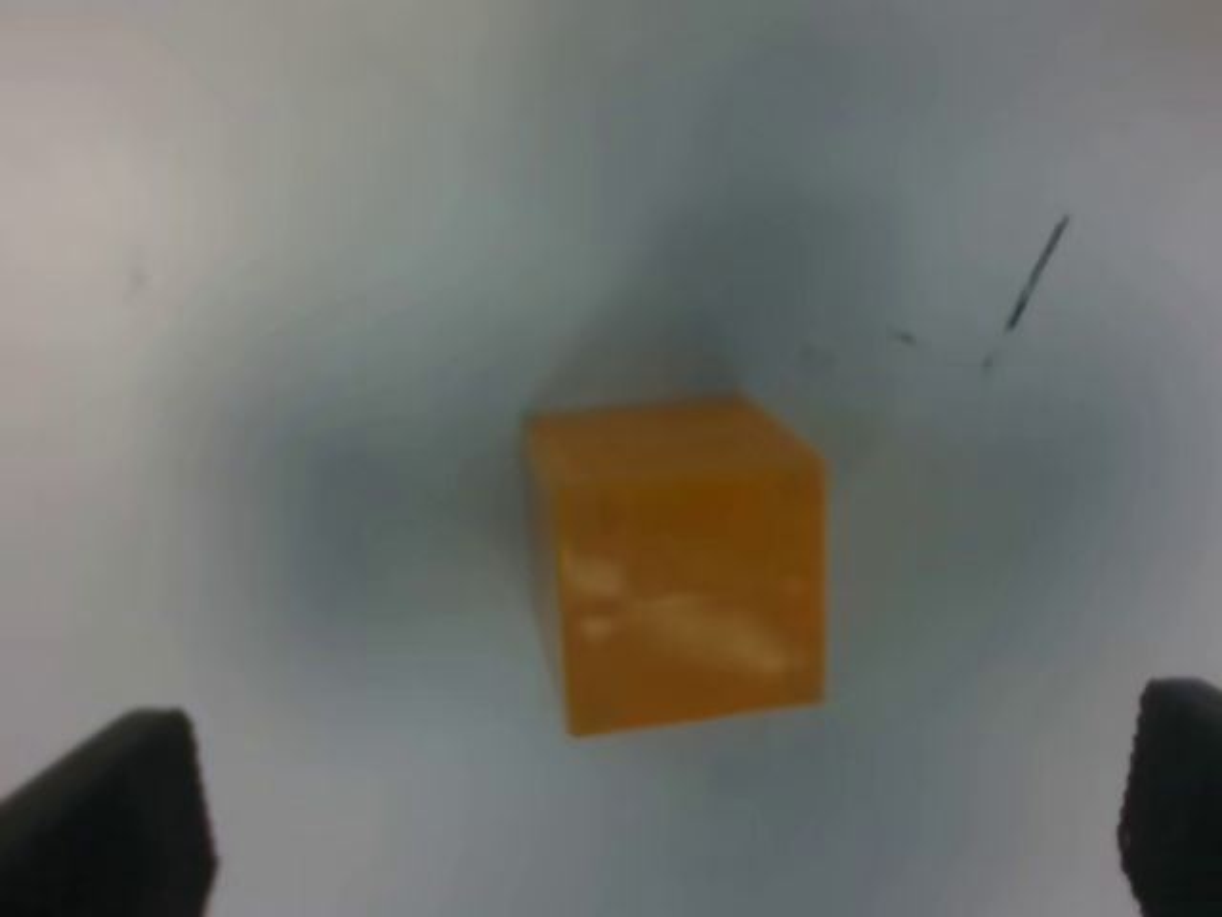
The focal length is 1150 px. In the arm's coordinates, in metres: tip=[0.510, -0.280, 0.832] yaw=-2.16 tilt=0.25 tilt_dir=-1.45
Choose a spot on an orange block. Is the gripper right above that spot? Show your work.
Orange block: at (680, 514)
Where the gripper would land: (580, 616)
Gap right in the picture ≈ 0.015 m
Gap up in the picture ≈ 0.014 m
Picture right, in the arm's axes = (cos(yaw), sin(yaw)) = (cos(-2.16), sin(-2.16)) = (-0.556, -0.831)
Picture up, in the arm's axes = (-sin(yaw), cos(yaw)) = (0.831, -0.556)
Move = gap right × picture right + gap up × picture up = 0.015 × (-0.556, -0.831) + 0.014 × (0.831, -0.556) = (0.003, -0.020) m
New position = tip + move = (0.510, -0.280) + (0.003, -0.020) = (0.513, -0.300) m
Distance to move = √(0.003² + (-0.020)²) = 0.02022 m
Lined up (within 0.02 m)? 0.02022 ≥ 0.02, so no
